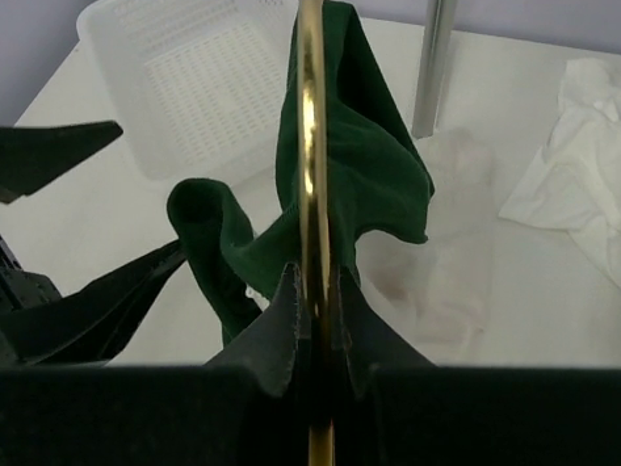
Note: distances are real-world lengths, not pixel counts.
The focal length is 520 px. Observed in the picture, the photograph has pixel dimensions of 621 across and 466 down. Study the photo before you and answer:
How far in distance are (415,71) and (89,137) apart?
50.1 centimetres

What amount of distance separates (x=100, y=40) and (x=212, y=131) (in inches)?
7.57

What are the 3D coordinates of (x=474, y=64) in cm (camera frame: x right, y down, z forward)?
(21.7, -22.2, 66.2)

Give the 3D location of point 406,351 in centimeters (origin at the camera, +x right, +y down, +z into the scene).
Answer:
(1.6, 1.9, 8.5)

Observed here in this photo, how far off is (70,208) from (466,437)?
0.718 metres

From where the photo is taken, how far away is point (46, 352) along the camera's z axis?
0.202 metres

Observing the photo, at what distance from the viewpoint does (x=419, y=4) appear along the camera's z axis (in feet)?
2.256

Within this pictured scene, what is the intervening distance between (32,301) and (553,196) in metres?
0.505

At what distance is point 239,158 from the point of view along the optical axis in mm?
541

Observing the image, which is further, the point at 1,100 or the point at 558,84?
the point at 1,100

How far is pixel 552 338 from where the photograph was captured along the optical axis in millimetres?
496

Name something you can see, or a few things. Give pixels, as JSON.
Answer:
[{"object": "yellow hanger", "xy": [311, 138]}]

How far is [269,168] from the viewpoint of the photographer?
0.640m

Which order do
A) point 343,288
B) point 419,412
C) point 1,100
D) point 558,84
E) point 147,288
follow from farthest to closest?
1. point 1,100
2. point 558,84
3. point 147,288
4. point 343,288
5. point 419,412

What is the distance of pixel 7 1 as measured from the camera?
0.742 m

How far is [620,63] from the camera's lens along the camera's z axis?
2.032 ft

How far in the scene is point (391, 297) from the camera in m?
0.542

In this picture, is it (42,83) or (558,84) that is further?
(42,83)
